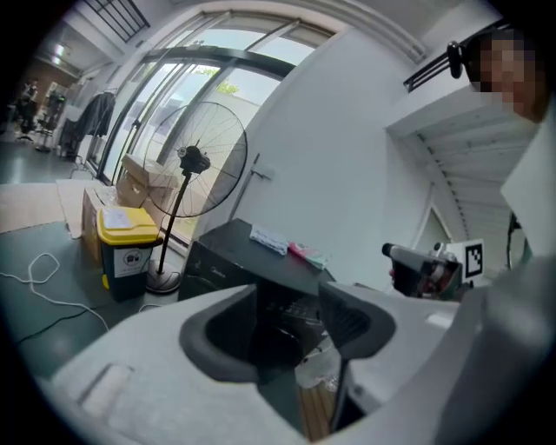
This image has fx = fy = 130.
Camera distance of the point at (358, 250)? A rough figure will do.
Maybe 121 centimeters.
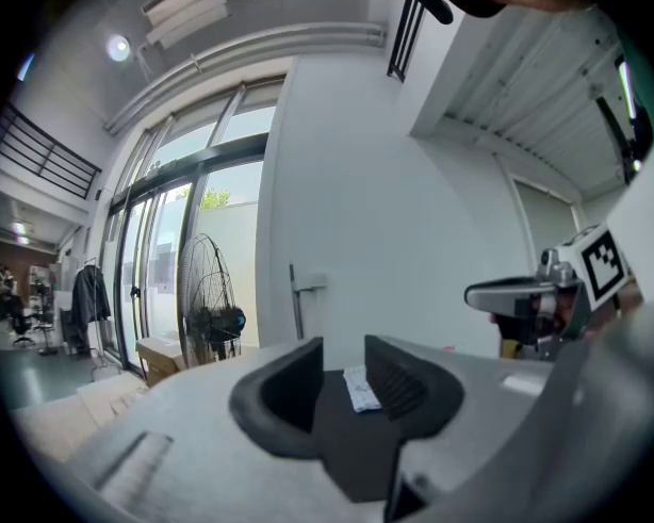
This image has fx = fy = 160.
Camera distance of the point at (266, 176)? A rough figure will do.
Maybe 100 centimeters.
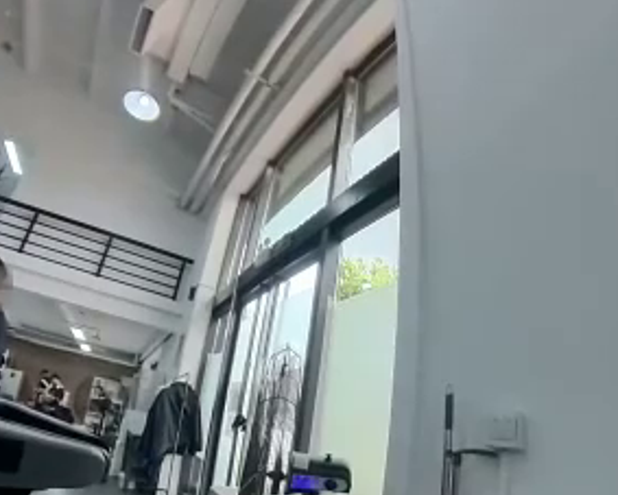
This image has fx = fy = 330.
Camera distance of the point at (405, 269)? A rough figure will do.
Maybe 112 centimeters.
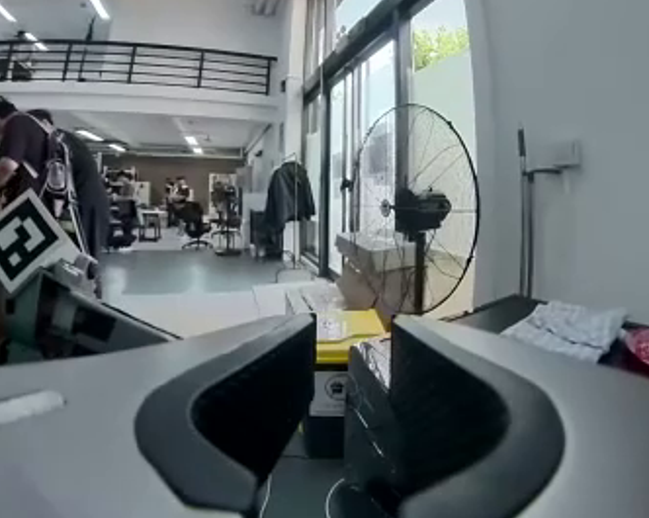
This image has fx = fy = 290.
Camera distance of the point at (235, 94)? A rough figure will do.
Maybe 439 centimeters.
